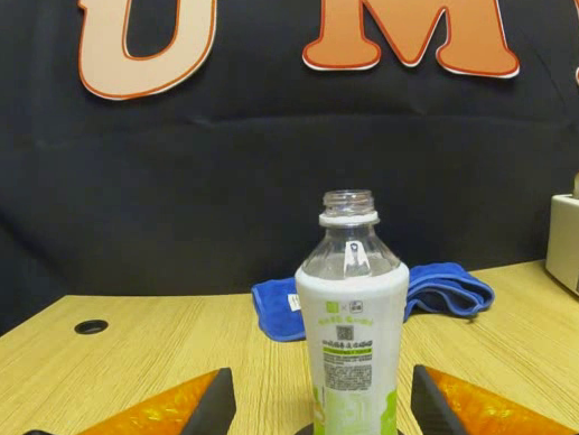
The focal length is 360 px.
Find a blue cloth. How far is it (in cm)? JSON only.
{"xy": [449, 290], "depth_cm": 43.1}
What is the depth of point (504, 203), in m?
0.546
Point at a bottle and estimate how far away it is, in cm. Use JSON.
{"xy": [349, 277], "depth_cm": 15.4}
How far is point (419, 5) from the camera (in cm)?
43.9
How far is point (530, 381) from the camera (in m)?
0.256
